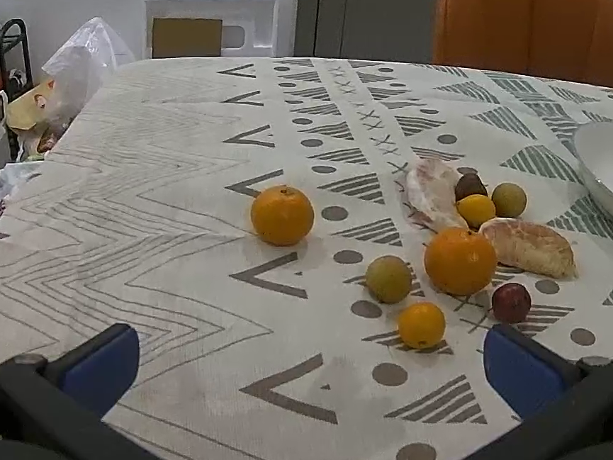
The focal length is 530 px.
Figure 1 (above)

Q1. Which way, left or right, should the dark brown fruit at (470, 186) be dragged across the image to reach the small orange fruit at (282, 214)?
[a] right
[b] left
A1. [b]

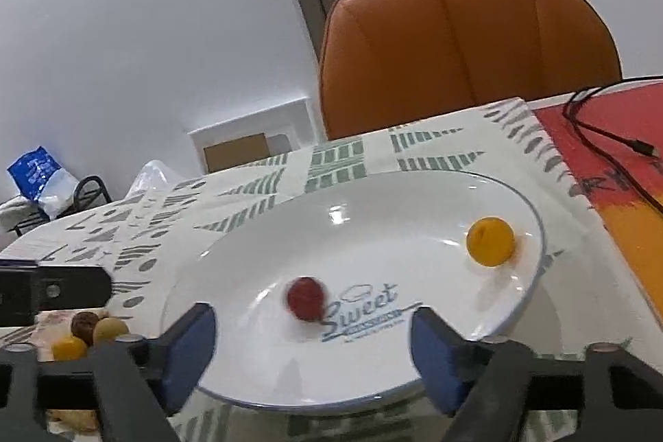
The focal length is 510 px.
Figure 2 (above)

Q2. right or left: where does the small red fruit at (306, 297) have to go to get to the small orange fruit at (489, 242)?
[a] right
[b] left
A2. [a]

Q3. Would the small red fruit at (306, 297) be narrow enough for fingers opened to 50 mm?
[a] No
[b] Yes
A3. [b]

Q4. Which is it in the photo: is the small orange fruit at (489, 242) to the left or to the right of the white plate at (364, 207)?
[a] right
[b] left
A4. [a]

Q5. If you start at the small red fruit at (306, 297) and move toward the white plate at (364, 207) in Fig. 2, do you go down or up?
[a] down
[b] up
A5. [b]

